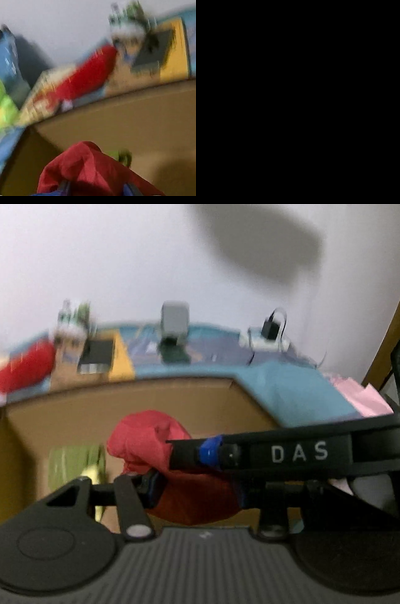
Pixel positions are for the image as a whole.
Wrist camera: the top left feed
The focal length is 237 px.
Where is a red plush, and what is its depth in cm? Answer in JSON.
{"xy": [88, 74], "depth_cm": 52.2}
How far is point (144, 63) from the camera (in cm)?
46.7
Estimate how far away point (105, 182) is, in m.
0.134
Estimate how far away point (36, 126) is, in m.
0.344
